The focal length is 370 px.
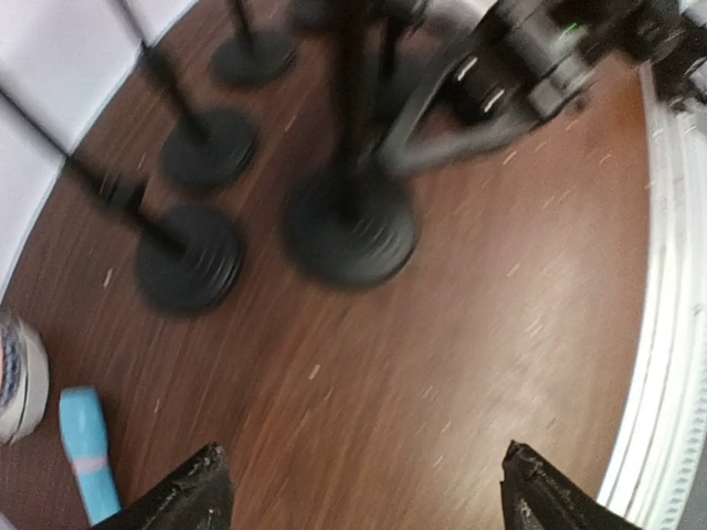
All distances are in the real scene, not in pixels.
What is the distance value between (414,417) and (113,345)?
0.959 ft

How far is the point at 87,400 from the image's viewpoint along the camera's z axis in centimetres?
26.6

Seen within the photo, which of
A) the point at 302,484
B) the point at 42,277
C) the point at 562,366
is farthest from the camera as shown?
the point at 42,277

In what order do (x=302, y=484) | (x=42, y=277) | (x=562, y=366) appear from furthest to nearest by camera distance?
(x=42, y=277) → (x=562, y=366) → (x=302, y=484)

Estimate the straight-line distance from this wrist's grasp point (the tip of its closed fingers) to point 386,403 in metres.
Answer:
0.20

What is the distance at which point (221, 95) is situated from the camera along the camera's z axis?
0.38 meters

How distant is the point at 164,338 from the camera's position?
0.31 m

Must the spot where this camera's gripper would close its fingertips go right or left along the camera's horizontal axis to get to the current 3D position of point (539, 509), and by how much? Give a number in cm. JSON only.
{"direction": "right", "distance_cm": 4.0}

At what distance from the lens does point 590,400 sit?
28.4 cm

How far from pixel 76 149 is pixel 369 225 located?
0.41 m

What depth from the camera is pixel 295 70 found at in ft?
1.28

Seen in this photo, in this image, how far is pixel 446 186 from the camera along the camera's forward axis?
34.3 centimetres

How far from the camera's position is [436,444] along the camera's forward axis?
0.28m

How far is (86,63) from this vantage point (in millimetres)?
356

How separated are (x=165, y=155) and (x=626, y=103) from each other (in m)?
0.58

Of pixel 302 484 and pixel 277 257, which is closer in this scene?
pixel 302 484

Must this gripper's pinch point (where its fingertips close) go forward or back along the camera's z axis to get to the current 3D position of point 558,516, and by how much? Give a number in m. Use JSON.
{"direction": "back", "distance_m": 0.034}

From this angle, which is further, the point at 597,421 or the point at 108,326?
the point at 108,326

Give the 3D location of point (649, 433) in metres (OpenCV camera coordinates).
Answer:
(0.282, 0.155, 0.271)

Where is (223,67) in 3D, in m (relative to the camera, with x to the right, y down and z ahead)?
(-0.168, -0.251, 0.379)

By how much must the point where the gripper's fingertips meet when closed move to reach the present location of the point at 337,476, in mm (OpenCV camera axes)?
(-22, 110, 181)

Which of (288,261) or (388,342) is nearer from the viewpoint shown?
(388,342)

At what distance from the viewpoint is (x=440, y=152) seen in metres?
0.18

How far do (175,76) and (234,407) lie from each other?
0.28 metres

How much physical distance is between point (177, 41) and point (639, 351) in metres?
0.70

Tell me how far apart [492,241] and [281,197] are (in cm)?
20.2

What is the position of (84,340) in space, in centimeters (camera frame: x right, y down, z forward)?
(-28.8, 6.6, 30.7)
